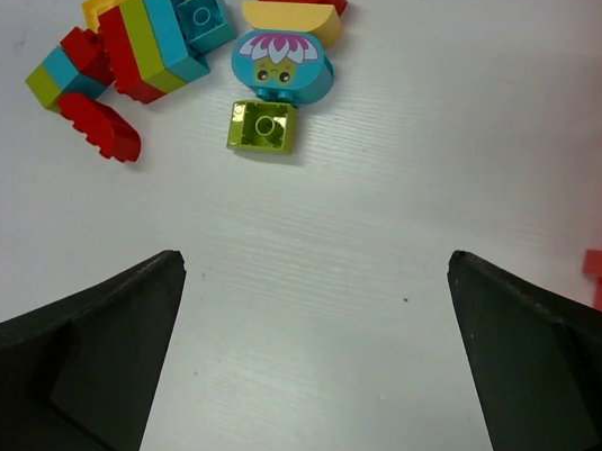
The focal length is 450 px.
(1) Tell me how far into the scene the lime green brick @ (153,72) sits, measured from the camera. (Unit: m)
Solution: 0.303
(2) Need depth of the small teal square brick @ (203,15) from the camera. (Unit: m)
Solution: 0.313
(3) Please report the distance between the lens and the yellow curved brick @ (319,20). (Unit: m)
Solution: 0.277
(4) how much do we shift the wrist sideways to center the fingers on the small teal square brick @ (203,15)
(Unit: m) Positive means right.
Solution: -0.080
